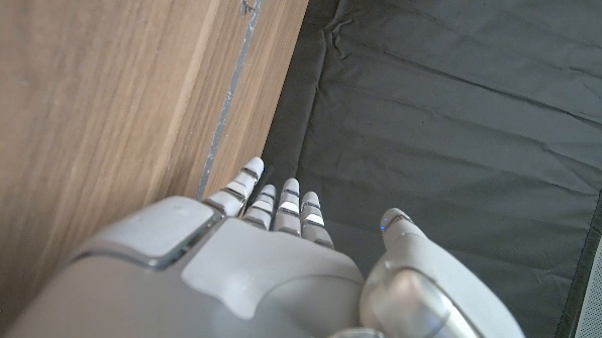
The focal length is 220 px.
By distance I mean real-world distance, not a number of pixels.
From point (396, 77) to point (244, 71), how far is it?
398 millimetres

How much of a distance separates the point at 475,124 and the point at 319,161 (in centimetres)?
38.7

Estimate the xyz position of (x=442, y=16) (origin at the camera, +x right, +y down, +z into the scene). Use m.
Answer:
(0.338, -0.334, 0.543)

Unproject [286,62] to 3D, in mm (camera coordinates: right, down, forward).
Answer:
(-31, -213, 500)

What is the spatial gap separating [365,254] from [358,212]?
9.9cm

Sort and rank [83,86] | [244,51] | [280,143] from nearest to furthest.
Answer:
[83,86]
[244,51]
[280,143]

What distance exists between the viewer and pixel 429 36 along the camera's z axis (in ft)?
1.773

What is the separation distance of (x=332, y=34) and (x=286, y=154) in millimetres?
280

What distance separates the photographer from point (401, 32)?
540mm

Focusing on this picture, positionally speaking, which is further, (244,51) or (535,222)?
(535,222)

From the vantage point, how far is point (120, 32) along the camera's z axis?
0.117 metres

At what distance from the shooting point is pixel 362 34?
0.538 m

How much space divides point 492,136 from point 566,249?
0.332 m

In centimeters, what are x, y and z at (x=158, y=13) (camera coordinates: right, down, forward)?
(-8.2, -8.2, 13.6)

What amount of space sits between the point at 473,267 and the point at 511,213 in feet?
0.514

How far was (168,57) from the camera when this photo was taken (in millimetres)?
153

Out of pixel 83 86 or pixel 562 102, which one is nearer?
pixel 83 86

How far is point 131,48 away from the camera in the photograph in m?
0.126

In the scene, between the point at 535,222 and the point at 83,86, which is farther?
the point at 535,222

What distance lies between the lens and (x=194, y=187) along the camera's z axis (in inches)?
9.43

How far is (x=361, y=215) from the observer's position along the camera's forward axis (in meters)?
0.534

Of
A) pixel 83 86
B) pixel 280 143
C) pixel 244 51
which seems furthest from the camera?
pixel 280 143

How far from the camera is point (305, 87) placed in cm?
53.4
